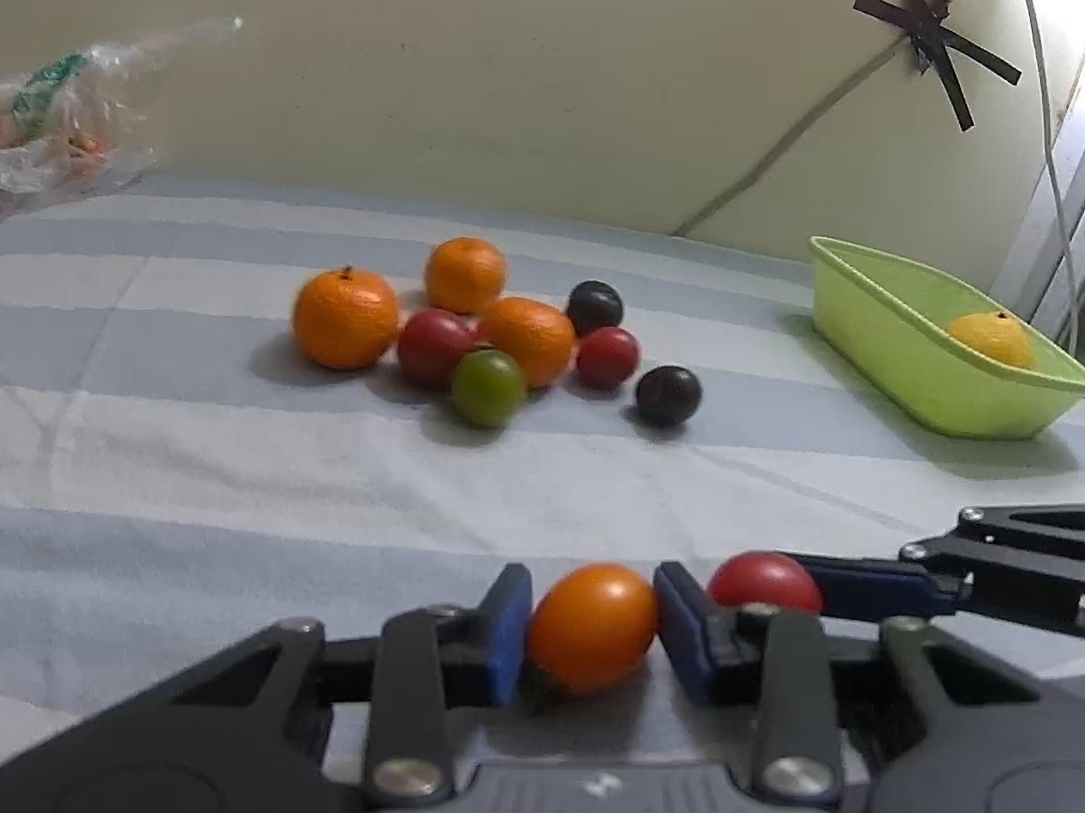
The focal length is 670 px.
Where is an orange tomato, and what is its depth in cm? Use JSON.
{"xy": [593, 627], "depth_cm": 12.9}
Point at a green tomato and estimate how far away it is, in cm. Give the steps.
Position in the image: (489, 387)
Edges: (466, 418), (508, 355)
Span in the image = √((508 − 466)² + (418 − 355)²) = 76 px
Physical span ≈ 2.5 cm
Depth = focal length × physical span / span in the image = 670 × 2.5 / 76 = 22.0 cm
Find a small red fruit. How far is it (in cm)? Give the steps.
Position in the image: (608, 355)
Edges: (582, 382), (630, 333)
Span in the image = √((630 − 582)² + (382 − 333)²) = 69 px
Physical span ≈ 2.7 cm
Depth = focal length × physical span / span in the image = 670 × 2.7 / 69 = 26.2 cm
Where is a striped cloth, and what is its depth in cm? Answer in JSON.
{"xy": [114, 467], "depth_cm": 15.6}
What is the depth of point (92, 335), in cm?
20.0
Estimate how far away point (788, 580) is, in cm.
15.5
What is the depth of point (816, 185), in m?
0.538
